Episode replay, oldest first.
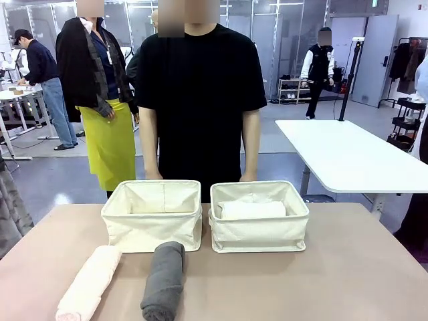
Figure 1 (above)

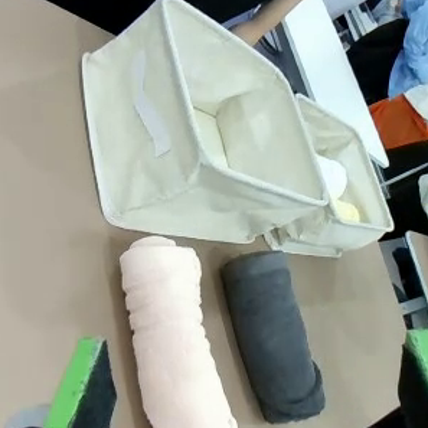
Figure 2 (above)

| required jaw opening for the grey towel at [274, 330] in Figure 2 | 0.082 meters. |
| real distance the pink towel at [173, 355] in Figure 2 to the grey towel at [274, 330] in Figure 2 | 0.177 meters. |
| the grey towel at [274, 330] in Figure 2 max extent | 0.201 meters. |
